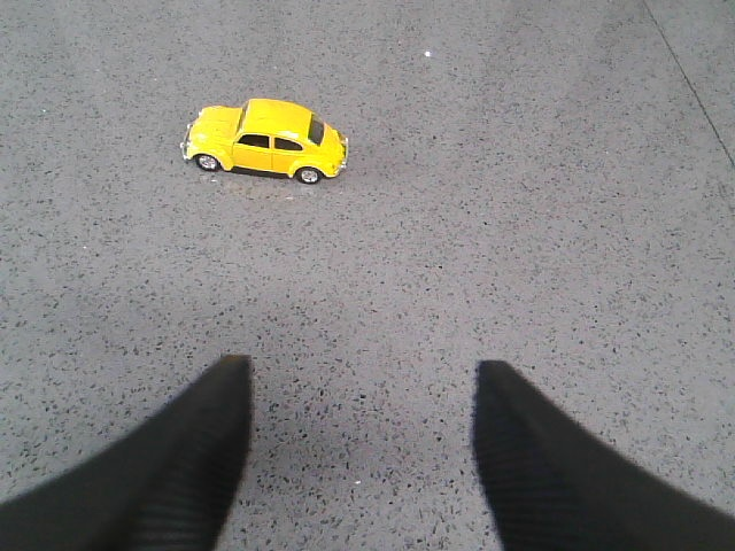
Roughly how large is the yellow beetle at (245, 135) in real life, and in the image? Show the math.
True size ≈ 10.8 cm
Opposite edges: (187, 128), (347, 148)
Apparent size = √((347 - 187)² + (148 - 128)²) = 161 px
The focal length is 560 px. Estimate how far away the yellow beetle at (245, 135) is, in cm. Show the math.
Depth = focal length · true size / apparent size = 560 · 10.8 / 161 = 37.6 cm
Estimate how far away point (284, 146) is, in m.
0.37
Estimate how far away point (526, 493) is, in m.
0.09
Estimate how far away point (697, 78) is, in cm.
51.6
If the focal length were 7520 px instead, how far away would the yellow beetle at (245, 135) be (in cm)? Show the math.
Depth = focal length · true size / apparent size = 7520 · 10.8 / 161 = 504.4 cm
